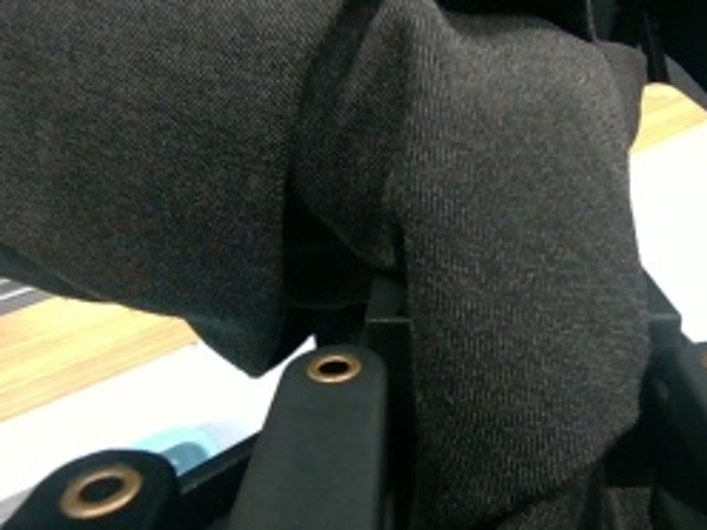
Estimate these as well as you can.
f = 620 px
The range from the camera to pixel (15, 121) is 10.2 cm.
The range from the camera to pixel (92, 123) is 9.7 cm.
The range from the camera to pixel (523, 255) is 7.8 cm.
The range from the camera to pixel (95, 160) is 9.9 cm.
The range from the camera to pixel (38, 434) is 40.7 cm.
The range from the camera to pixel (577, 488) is 7.6 cm.
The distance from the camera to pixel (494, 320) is 7.7 cm.
